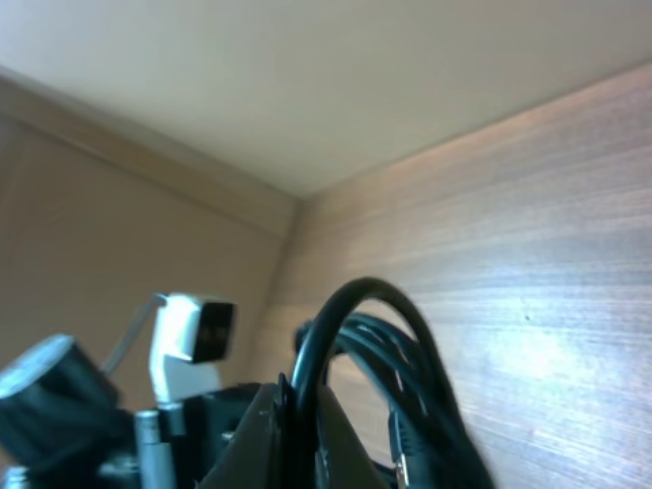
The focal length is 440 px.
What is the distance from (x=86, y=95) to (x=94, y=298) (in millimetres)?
424

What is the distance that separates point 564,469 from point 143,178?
0.90 m

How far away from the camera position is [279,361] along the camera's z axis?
0.90 meters

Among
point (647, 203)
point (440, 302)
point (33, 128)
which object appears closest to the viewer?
point (647, 203)

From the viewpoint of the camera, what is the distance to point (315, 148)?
836mm

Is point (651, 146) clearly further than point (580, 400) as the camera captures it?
Yes

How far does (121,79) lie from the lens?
0.78 meters

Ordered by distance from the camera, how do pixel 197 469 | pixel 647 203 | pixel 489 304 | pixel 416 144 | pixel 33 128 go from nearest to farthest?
pixel 197 469
pixel 647 203
pixel 489 304
pixel 416 144
pixel 33 128

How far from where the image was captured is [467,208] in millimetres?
594

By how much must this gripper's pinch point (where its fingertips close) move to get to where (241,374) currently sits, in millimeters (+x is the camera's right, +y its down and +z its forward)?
(-194, 269, 926)

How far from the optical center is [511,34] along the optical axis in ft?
1.53

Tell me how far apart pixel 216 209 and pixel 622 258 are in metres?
0.82

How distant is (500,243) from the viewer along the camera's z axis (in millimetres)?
526

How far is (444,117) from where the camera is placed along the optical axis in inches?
24.95

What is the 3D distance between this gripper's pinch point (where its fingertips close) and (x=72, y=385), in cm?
25.0

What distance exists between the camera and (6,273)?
0.83 m

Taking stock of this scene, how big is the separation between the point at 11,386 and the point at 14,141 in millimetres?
787

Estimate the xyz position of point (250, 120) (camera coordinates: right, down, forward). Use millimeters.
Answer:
(-139, -228, 800)

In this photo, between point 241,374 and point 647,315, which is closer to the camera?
point 647,315

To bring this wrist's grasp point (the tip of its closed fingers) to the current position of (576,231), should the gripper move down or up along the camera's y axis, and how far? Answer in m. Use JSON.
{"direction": "up", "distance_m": 0.048}

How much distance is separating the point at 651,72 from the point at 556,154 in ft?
0.35

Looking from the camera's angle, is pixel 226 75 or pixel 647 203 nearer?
pixel 647 203

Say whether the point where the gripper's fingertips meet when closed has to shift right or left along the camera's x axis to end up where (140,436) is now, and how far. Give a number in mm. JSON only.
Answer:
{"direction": "left", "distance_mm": 100}

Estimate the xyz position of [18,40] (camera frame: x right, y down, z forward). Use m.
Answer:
(-0.547, -0.364, 0.741)

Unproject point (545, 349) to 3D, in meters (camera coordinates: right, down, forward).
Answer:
(0.209, 0.100, 0.432)

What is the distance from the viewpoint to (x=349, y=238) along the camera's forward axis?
0.83 m

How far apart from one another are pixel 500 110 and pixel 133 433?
55.5 cm
